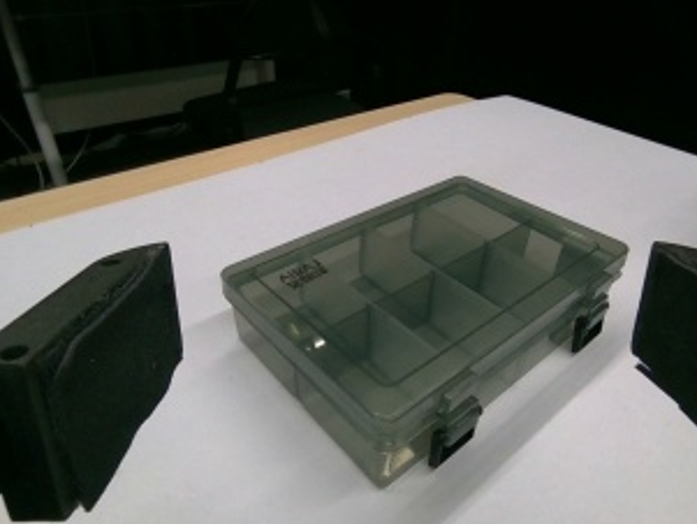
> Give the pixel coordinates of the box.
(422, 304)
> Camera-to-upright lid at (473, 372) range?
can't see any upright lid
